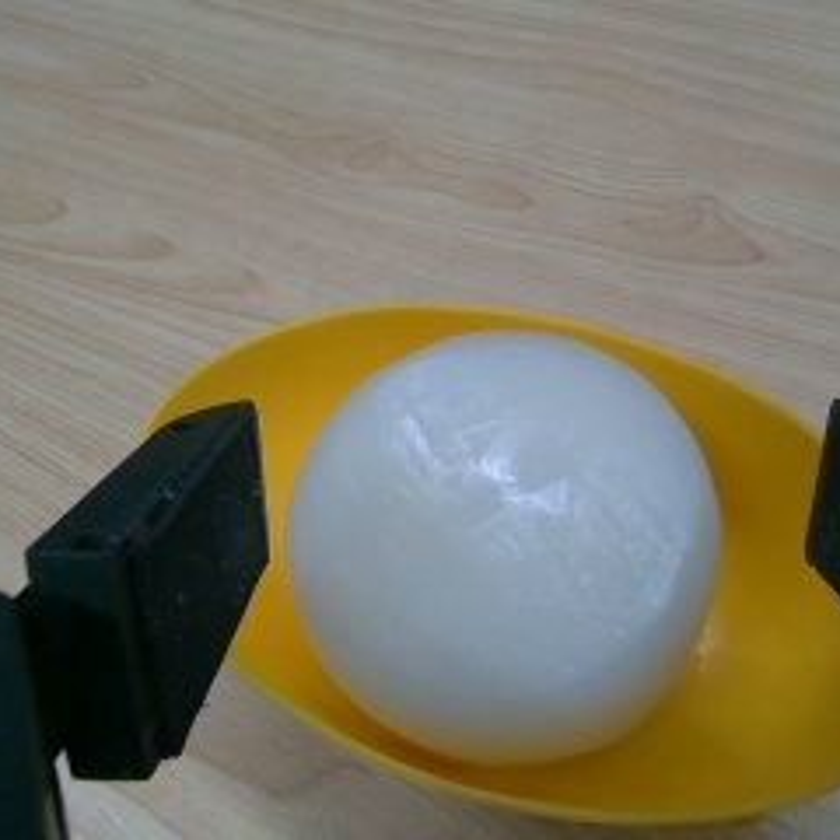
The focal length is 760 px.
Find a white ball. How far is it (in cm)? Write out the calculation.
Position in the image: (505, 533)
Opposite edges: (288, 547), (719, 547)
Size in the image = 719 - 288 = 431 px
Real size ~ 6.1 cm
Depth = focal length * real size / size in the image = 760 * 6.1 / 431 = 10.8 cm
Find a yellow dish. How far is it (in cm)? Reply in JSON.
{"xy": [792, 708], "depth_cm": 10.8}
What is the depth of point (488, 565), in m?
0.101
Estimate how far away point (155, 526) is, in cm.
7.0
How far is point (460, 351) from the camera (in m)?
0.123
